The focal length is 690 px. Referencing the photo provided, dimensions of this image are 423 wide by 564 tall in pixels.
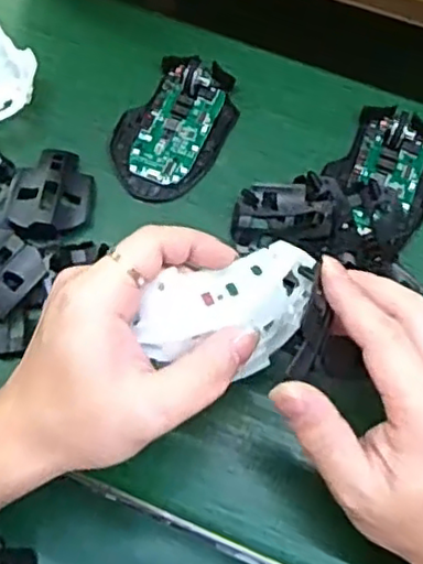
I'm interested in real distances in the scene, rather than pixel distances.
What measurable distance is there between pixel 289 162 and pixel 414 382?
220mm

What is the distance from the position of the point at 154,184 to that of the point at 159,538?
0.214m

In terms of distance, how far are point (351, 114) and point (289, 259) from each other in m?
0.196

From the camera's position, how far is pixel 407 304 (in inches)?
13.55

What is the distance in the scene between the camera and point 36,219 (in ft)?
1.473

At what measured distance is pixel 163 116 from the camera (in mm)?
486

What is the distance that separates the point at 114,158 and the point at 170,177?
0.148 ft

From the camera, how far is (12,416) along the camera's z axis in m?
0.327

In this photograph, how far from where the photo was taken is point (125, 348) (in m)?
0.321

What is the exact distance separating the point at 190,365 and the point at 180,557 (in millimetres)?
142

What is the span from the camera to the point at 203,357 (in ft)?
1.052

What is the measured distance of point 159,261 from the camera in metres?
0.326

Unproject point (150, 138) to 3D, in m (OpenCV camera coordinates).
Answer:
(-0.044, -0.103, 0.481)

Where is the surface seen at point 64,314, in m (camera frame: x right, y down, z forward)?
(-0.065, 0.013, 0.314)

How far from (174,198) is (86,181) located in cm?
6.1

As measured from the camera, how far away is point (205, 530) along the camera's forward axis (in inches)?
16.54

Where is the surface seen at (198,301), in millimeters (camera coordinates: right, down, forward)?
(-6, 8, 340)

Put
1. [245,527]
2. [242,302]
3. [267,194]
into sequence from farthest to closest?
1. [267,194]
2. [245,527]
3. [242,302]

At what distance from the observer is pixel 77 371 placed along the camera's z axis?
311 mm

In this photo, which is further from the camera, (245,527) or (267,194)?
(267,194)

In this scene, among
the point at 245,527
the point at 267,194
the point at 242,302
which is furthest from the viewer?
the point at 267,194
